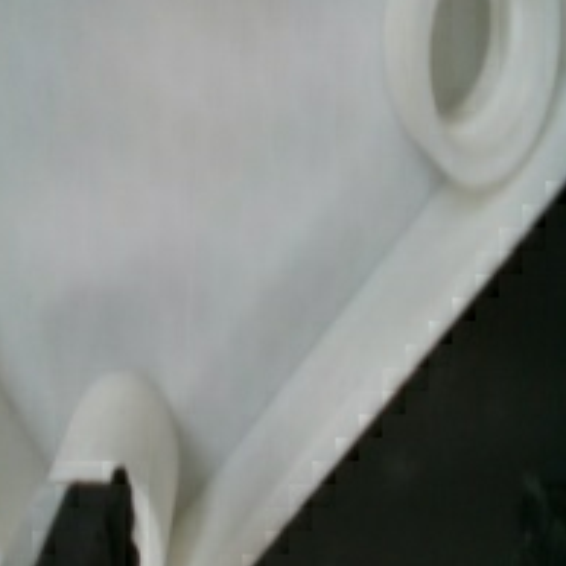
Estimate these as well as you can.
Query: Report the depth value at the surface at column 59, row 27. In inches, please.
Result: 4.6 in.
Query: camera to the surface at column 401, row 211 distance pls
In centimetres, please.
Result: 13.0 cm.
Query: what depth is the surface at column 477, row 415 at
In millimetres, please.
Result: 148 mm.
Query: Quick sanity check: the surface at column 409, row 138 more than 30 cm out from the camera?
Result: Nope.
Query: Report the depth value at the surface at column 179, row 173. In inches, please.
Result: 5.0 in.
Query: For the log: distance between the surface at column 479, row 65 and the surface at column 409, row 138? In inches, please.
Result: 0.8 in.
